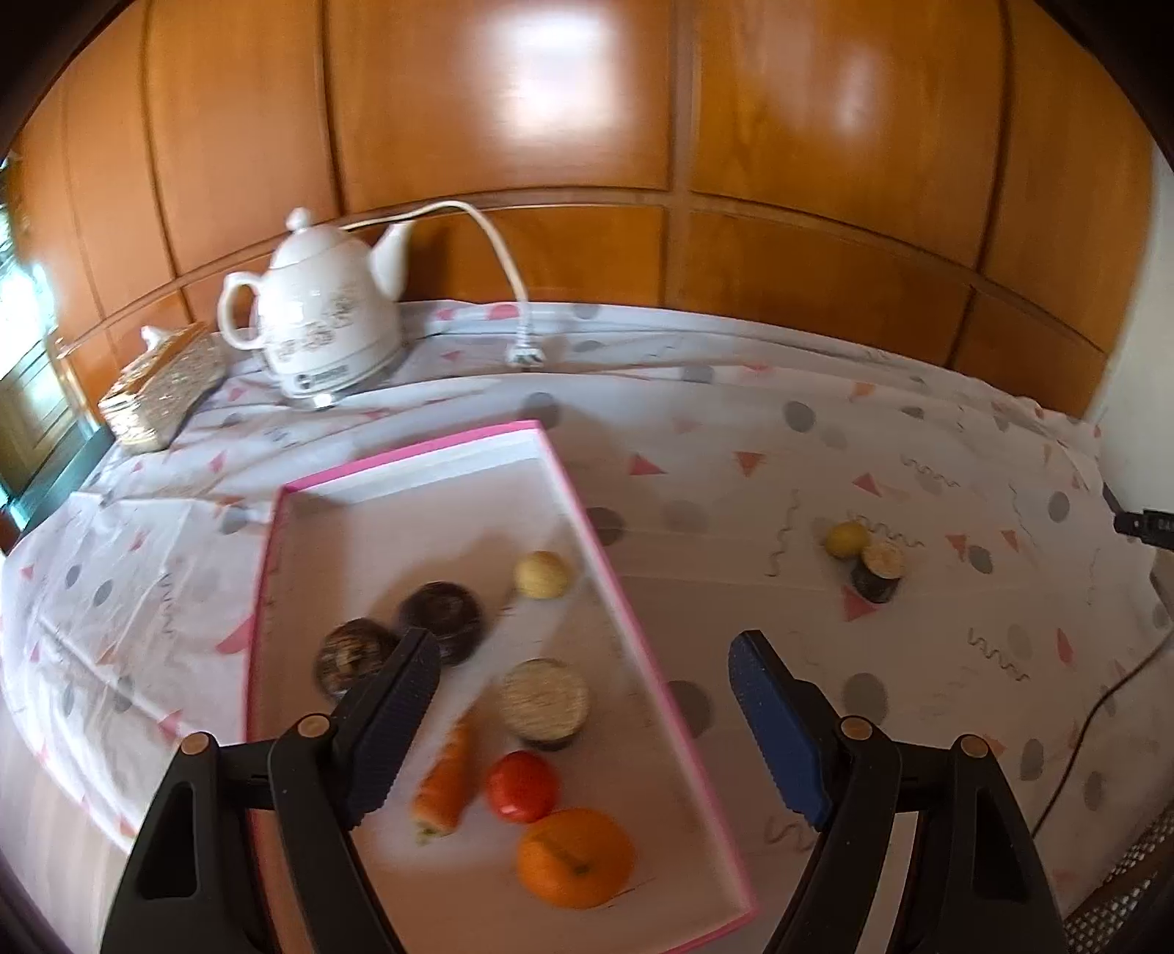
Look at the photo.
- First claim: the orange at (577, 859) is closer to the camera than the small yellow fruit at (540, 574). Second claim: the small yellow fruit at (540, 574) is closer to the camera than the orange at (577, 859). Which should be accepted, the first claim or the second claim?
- The first claim
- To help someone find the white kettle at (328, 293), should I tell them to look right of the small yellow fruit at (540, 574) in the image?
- No
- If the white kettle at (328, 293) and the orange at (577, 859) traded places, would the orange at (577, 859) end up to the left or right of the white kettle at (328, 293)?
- Left
